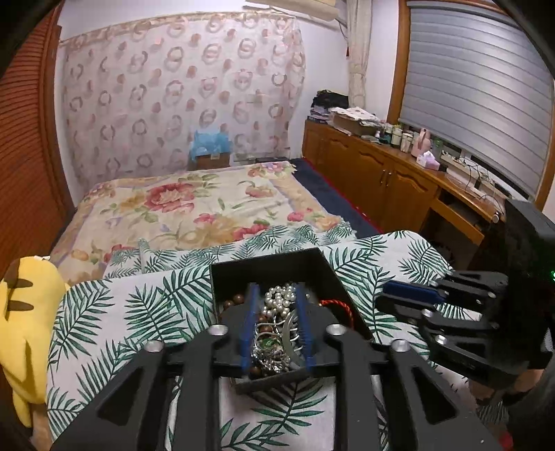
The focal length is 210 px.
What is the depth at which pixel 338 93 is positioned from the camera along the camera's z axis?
73.23 inches

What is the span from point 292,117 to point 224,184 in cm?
131.5

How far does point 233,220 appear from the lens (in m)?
0.855

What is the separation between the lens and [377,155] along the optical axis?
1.348 m

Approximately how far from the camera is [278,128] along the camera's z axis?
1.923m

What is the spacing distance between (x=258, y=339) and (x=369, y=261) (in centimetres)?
22.1

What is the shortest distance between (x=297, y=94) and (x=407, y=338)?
219.1 centimetres

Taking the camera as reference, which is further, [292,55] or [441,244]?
[292,55]

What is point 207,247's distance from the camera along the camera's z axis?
27.52 inches

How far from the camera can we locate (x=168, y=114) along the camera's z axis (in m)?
1.459

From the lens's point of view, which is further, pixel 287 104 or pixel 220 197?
pixel 287 104

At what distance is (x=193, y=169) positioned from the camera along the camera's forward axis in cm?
177.4

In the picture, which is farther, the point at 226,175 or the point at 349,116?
the point at 349,116

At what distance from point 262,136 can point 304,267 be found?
6.415ft

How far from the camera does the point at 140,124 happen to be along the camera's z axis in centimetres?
138.1

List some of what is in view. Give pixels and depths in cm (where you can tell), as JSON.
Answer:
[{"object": "white pearl strand", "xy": [277, 300]}, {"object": "palm-leaf cloth", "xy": [138, 312], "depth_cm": 21.1}, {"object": "red cord", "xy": [333, 301]}]

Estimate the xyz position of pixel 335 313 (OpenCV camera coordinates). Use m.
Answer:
(0.064, 0.085, 0.219)

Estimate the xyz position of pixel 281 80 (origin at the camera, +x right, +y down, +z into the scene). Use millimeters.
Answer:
(39, -1469, 1625)
